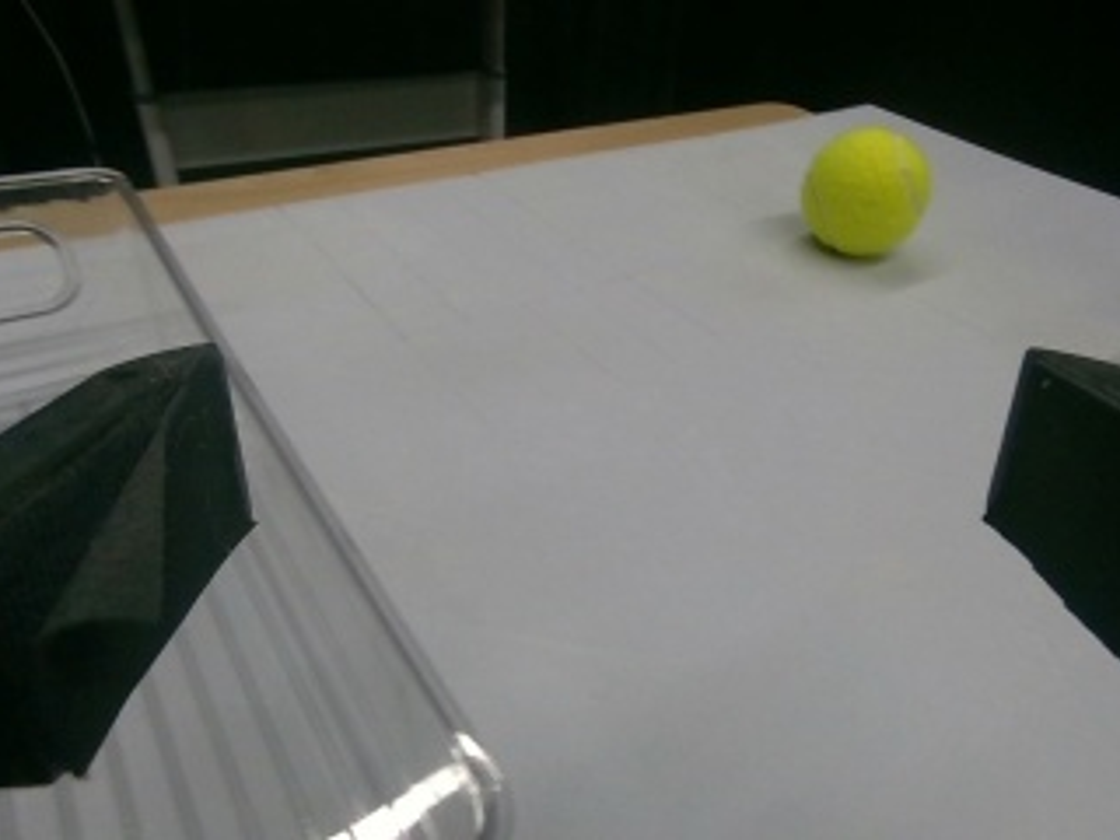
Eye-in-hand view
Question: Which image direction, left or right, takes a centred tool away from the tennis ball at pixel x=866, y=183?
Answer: Left

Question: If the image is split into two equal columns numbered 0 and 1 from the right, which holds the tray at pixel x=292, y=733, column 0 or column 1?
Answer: Column 1

